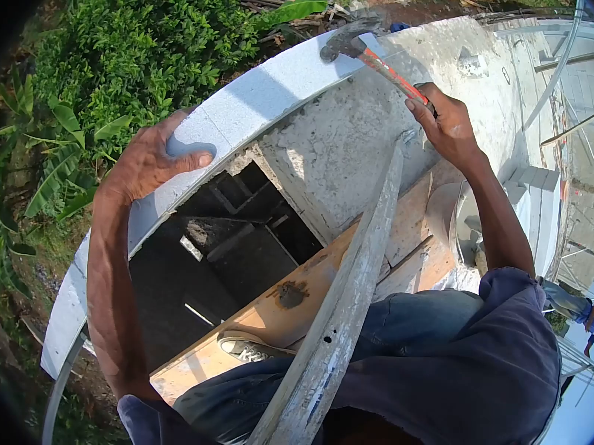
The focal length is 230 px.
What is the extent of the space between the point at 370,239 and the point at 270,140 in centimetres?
39.9

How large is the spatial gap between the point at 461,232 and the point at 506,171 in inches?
30.20

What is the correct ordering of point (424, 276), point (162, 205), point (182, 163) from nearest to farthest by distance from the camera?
point (182, 163) → point (162, 205) → point (424, 276)

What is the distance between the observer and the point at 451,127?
0.220 m

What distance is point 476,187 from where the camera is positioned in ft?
0.794

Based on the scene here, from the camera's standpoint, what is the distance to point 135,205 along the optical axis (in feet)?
0.812

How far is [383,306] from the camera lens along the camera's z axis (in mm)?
334

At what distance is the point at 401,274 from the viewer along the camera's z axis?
60.5 cm

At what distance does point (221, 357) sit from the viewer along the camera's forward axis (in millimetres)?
588

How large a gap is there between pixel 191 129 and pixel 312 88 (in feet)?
0.534

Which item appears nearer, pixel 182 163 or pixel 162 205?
pixel 182 163

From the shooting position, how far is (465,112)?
21.1 centimetres

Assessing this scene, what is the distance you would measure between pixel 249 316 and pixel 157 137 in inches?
19.06

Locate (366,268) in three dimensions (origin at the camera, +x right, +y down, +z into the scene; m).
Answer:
(0.068, 0.046, 0.215)

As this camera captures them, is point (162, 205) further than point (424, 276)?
No

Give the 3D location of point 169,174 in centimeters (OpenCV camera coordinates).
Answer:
(-14.6, -5.5, 22.7)

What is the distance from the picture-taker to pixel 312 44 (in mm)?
244

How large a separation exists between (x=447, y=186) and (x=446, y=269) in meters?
0.292

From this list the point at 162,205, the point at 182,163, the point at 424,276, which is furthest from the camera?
the point at 424,276

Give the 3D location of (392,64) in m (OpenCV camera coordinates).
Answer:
(0.252, -0.435, 0.474)

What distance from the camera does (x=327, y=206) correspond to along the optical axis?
55.2 centimetres

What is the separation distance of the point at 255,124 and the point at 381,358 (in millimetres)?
326
